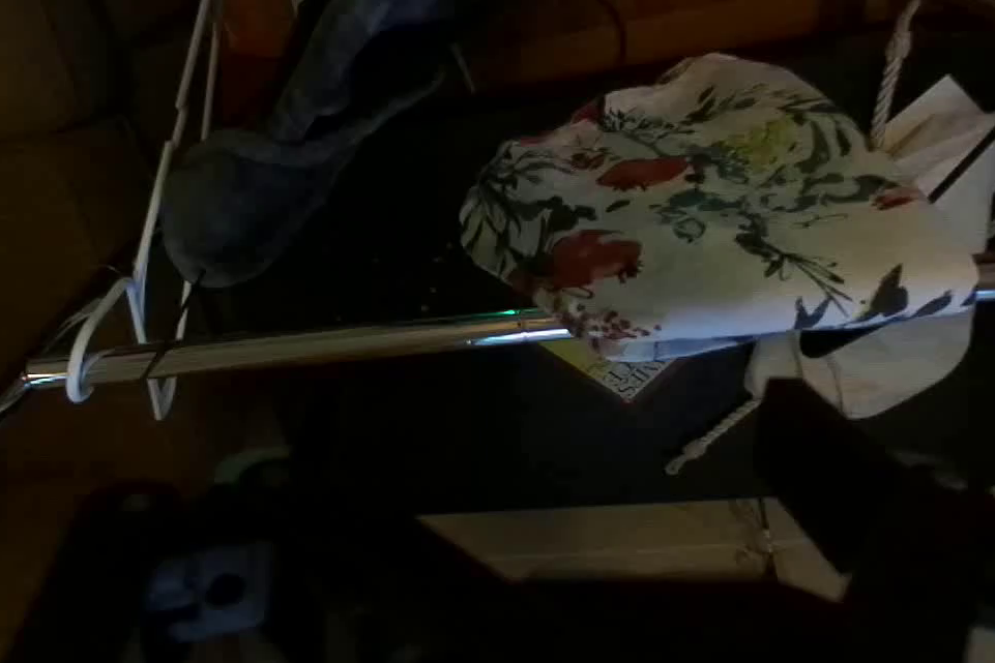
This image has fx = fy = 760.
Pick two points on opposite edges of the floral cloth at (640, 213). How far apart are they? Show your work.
Real span ≈ 25.6 cm
Endpoints: (463, 241), (899, 173)
Apparent span = √((899 - 463)² + (241 - 173)²) = 441 px
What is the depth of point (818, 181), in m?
0.409
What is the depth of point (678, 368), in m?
0.876
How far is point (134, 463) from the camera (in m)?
1.089
